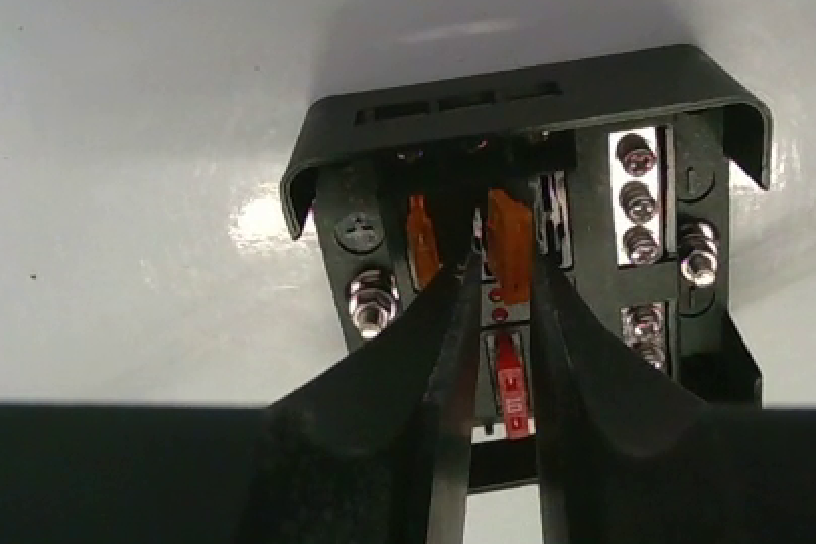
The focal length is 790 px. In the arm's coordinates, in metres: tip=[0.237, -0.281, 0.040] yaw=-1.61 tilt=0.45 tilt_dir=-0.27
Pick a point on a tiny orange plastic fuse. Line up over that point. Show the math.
Tiny orange plastic fuse: pixel (510, 228)
Where the gripper would land: (467, 237)
Error right in the image: about 0.008 m
Error up in the image: about 0.005 m
Image right, in the arm's axes = (cos(yaw), sin(yaw)) = (cos(-1.61), sin(-1.61)) = (-0.039, -0.999)
Image up, in the arm's axes = (-sin(yaw), cos(yaw)) = (0.999, -0.039)
Move = error right * image right + error up * image up = 0.008 * (-0.039, -0.999) + 0.005 * (0.999, -0.039) = (0.005, -0.008) m
Target = tip + move = (0.237, -0.281) + (0.005, -0.008) = (0.242, -0.289) m
Length of the move = sqrt(0.005^2 + (-0.008)^2) = 0.009 m
Lined up to begin with (within 0.02 m)? 0.009 < 0.02, so yes
